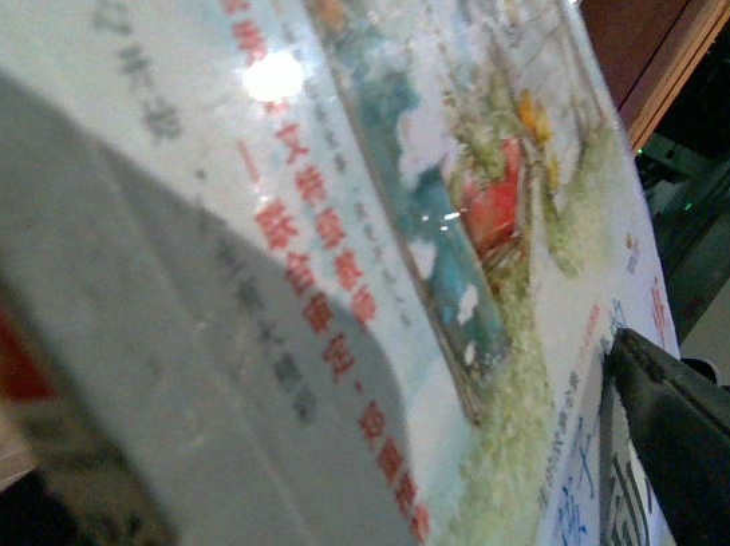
Give the end-effector-frame move to the thin paperback at pixel x=350, y=171, all three parts. [cm] A rough figure will do. Answer: 1 cm left, then 4 cm up, then 2 cm back
